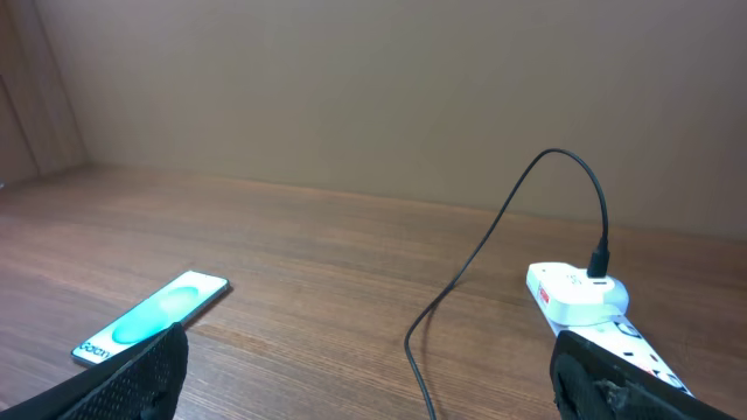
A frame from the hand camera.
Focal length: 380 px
so is the phone at pixel <175, 303> left of the tool tip or what
Write 1 for yes and 0 for no.
1

In gripper-forward terms, how far away is the phone at pixel <175, 303> from the tips?
Still 25.1 cm.

